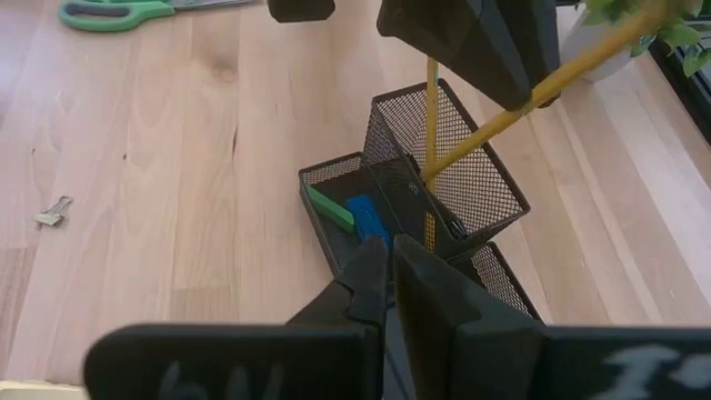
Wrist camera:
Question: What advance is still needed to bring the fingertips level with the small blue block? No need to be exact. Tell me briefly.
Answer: Around 17 cm forward.

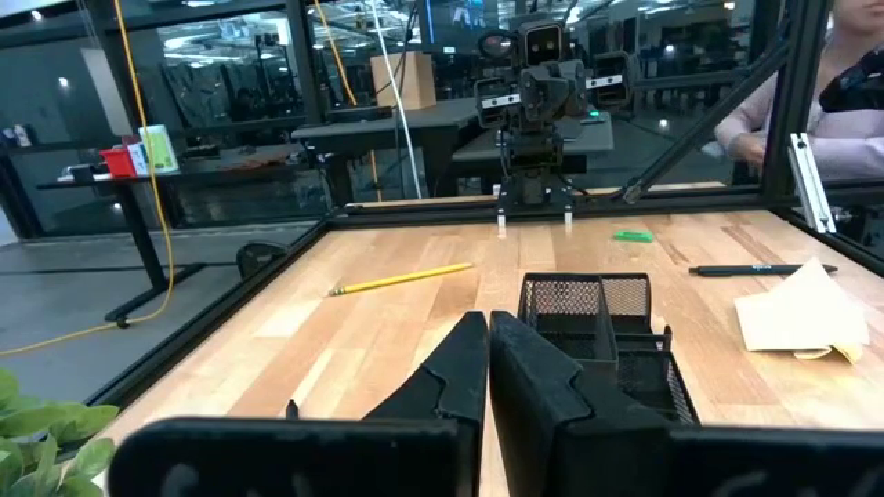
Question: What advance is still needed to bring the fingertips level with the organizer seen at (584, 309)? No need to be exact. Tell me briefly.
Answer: Around 20 cm forward.

